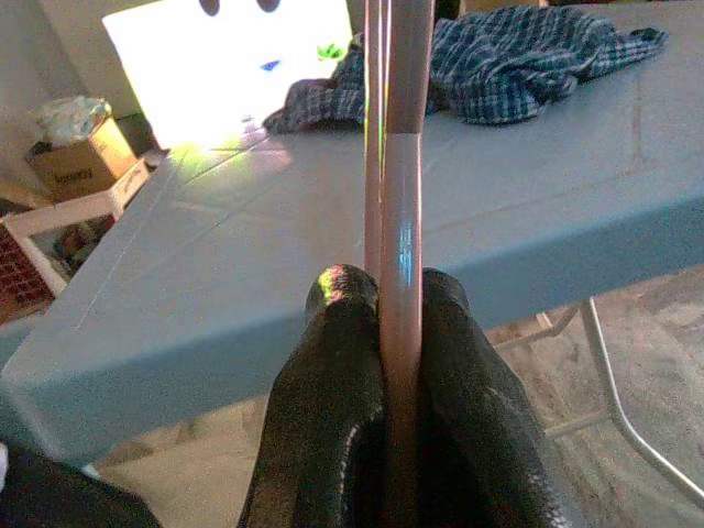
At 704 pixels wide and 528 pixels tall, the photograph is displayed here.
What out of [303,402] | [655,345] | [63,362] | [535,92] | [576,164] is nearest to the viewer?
[303,402]

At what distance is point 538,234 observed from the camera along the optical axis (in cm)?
17.7

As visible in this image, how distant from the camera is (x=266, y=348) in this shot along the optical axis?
176 millimetres

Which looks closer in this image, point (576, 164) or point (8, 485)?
point (576, 164)

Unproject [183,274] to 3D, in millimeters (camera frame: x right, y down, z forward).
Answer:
(-85, 6, 217)

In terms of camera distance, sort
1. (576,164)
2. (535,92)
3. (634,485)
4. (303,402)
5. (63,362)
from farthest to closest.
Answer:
1. (634,485)
2. (535,92)
3. (576,164)
4. (63,362)
5. (303,402)

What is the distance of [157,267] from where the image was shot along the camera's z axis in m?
0.23

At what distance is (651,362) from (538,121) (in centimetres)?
98.2

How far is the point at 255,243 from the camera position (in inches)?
9.02

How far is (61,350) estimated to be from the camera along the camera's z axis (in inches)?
6.88

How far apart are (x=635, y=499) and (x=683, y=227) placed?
812 mm

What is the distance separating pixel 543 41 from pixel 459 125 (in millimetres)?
183

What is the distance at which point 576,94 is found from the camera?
31.6cm

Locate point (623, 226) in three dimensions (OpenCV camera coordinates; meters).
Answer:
(0.108, -0.015, 0.180)

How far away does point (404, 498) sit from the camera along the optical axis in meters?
0.06

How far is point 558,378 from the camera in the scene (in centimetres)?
104.2

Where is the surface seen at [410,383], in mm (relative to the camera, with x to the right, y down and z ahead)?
(8, 18, 65)

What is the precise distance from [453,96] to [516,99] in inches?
2.05

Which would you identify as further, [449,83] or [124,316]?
[449,83]

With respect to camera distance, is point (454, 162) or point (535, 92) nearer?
point (454, 162)

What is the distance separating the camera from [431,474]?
0.06 metres

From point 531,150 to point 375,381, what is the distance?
23.2 centimetres

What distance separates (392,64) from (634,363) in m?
1.19
